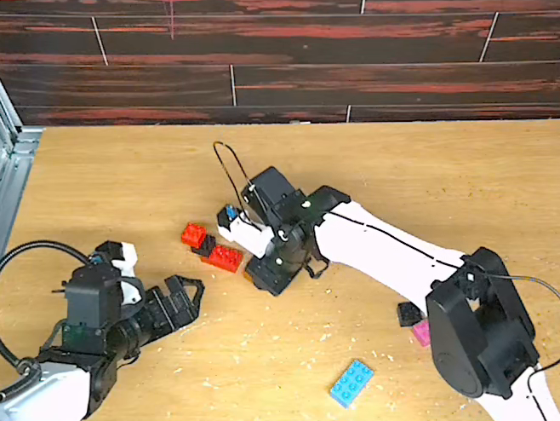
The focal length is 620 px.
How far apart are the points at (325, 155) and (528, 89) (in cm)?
40.5
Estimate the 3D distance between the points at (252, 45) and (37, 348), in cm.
61.7
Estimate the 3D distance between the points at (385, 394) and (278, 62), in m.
0.59
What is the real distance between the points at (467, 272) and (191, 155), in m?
0.69
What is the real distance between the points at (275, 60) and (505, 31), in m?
0.40
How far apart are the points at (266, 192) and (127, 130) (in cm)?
53.2
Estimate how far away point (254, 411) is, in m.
0.89
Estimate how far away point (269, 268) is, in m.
0.91
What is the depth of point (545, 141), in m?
1.22
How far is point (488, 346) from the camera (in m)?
0.62
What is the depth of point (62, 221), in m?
1.10
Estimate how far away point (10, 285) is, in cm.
102.1
